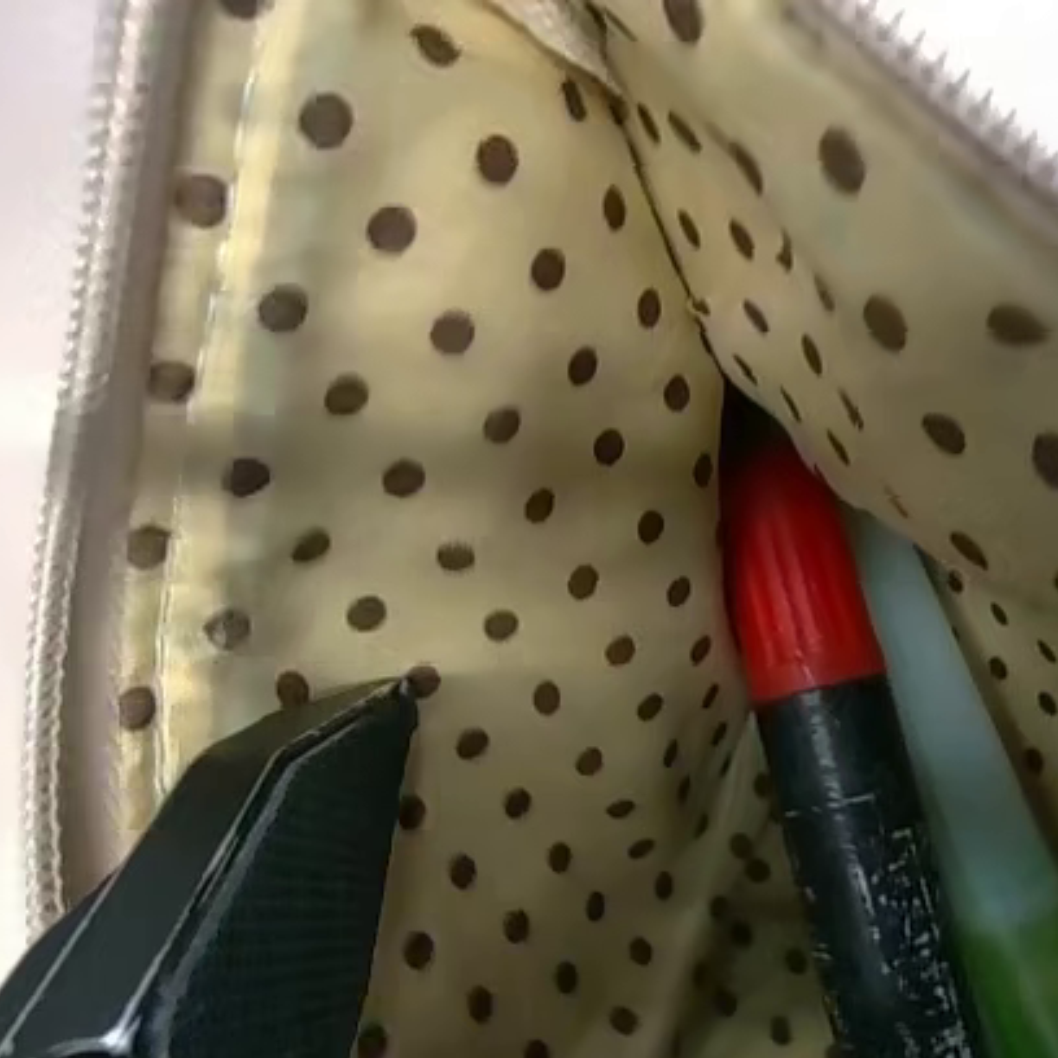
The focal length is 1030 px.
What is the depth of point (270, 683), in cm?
8.8
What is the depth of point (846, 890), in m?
0.115
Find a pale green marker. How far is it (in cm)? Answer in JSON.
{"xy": [1025, 1002], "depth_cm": 11.6}
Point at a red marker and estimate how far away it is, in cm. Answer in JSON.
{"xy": [797, 610], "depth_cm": 11.7}
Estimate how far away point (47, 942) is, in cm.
6.2
